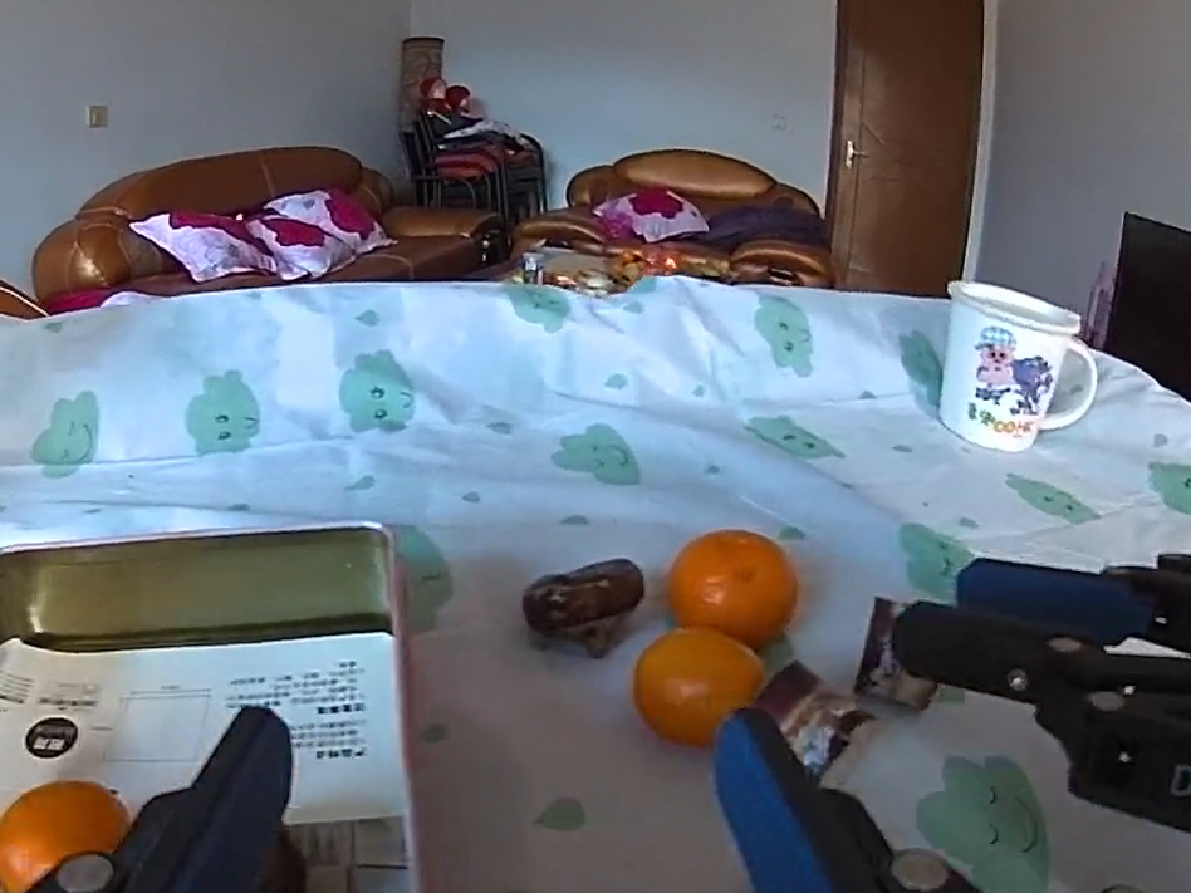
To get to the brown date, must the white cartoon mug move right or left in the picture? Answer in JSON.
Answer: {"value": "left"}
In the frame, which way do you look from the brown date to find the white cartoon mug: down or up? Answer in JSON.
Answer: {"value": "up"}
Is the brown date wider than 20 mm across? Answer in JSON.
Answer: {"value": true}
